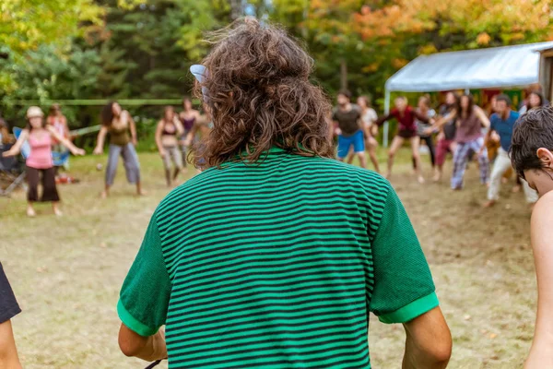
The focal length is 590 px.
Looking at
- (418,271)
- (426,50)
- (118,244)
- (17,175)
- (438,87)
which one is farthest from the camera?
(426,50)

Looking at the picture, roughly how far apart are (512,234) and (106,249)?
5.54m

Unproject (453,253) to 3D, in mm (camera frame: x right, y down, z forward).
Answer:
(2200, 851, 7320)

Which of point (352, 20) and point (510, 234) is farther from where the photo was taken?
point (352, 20)

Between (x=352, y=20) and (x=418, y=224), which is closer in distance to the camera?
(x=418, y=224)

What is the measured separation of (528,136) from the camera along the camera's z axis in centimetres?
206

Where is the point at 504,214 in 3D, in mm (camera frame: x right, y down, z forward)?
(3688, 484, 9547)

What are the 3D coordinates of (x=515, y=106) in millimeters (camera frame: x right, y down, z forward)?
(8430, -2745, 20812)

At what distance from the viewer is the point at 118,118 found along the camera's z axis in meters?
12.0

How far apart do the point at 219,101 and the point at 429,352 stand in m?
0.87

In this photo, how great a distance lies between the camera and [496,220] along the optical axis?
29.8ft

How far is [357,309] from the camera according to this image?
1443mm

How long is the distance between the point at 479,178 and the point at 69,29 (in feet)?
34.3

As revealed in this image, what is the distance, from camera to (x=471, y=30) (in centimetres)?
2061

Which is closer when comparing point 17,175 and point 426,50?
point 17,175

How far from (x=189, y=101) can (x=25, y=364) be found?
11.8 metres

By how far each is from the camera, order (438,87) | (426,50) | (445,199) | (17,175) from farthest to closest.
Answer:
(426,50), (438,87), (17,175), (445,199)

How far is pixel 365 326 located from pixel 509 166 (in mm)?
10144

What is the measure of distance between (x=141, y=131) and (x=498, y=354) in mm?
22885

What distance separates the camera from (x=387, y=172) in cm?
1468

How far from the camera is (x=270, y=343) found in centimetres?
138

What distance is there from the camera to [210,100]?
1664 mm

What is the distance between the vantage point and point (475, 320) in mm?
4992
